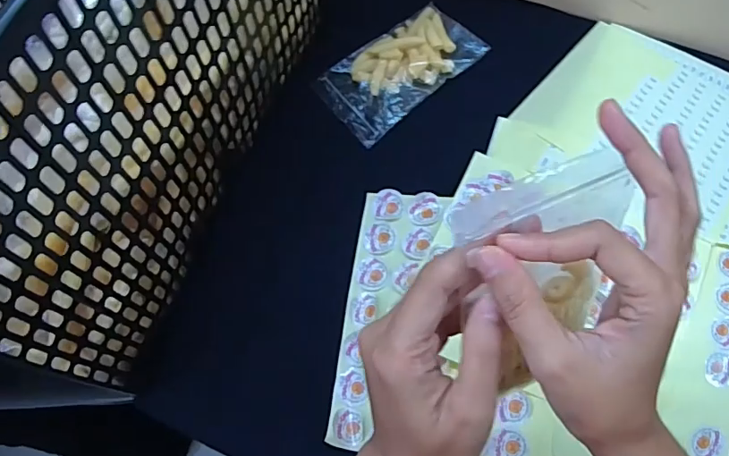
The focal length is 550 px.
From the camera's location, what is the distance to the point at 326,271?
17.80 inches

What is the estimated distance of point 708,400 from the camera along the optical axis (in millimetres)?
338

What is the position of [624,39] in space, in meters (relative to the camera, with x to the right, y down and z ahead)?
(0.255, -0.196, 0.491)

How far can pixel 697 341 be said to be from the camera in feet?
1.17

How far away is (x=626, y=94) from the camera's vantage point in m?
0.46

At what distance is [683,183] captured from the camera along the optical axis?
208 millimetres

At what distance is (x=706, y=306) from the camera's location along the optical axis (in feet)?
1.20

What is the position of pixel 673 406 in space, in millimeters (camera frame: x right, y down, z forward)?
(218, 135, 343)

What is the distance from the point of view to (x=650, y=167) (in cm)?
19.6

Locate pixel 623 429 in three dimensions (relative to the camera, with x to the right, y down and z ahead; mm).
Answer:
(100, 83, 194)

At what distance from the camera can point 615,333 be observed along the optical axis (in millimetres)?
190

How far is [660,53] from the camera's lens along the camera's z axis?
47.7 centimetres
